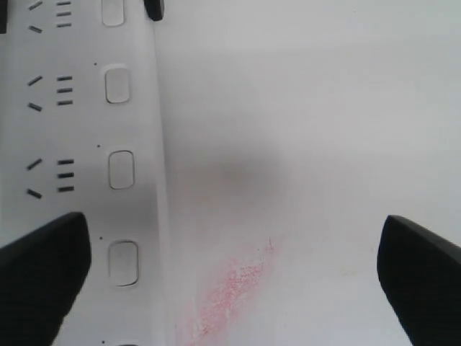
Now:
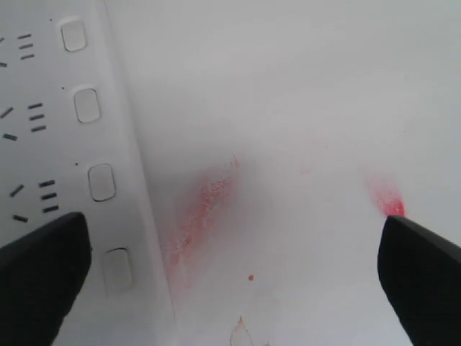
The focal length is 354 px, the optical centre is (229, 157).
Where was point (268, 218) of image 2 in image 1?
[298, 320]
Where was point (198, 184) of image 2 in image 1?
[226, 266]
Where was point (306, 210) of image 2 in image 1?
[342, 317]
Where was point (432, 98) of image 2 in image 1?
out of view
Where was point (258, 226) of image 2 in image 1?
[286, 327]
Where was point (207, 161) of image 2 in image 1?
[239, 241]
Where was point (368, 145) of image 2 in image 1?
hidden
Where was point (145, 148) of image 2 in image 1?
[174, 216]
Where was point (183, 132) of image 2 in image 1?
[217, 203]
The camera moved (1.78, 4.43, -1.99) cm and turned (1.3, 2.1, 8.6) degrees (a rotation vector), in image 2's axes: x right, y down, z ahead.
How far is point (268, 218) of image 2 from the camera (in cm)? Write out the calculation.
Match in image 1: (298, 320)
Lens distortion: small
Corrected for the turn = (298, 320) rotated by (-1.3, -2.1, -8.6) degrees = (310, 317)
Shift in y = 317 − 218 = 99 px
Pixels from centre = 317 − 157 = 160 px
Depth = (focal length × move down − pixels from centre × move ahead) / shift = (354 × 4.43 − 160 × (-1.99)) / 99 = (1568.22 − (-318.4)) / 99 = 1886.62 / 99 = 19.1 cm
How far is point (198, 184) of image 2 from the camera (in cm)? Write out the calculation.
Match in image 1: (226, 266)
Lens distortion: small
Corrected for the turn = (226, 266) rotated by (-1.3, -2.1, -8.6) degrees = (230, 275)
Shift in y = 275 − 184 = 91 px
Pixels from centre = 275 − 157 = 118 px
Depth = (focal length × move down − pixels from centre × move ahead) / shift = (354 × 4.43 − 118 × (-1.99)) / 91 = (1568.22 − (-234.82)) / 91 = 1803.04 / 91 = 19.8 cm
